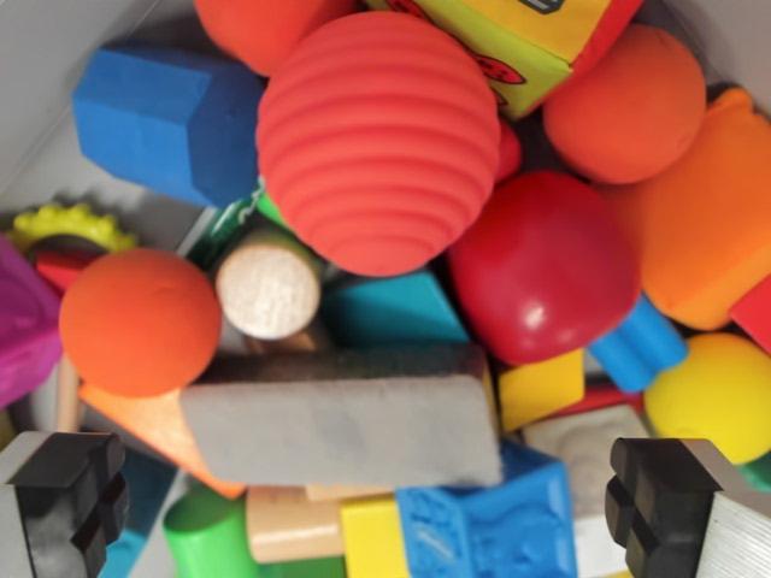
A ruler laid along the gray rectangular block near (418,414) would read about 12.6 cm.
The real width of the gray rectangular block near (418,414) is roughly 5.5 cm.
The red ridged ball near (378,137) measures 7.5 cm across.
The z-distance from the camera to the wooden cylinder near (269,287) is 24.9 cm.
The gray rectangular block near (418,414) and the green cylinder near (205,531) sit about 13.6 cm from each other.
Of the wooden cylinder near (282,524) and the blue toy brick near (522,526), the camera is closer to the blue toy brick.
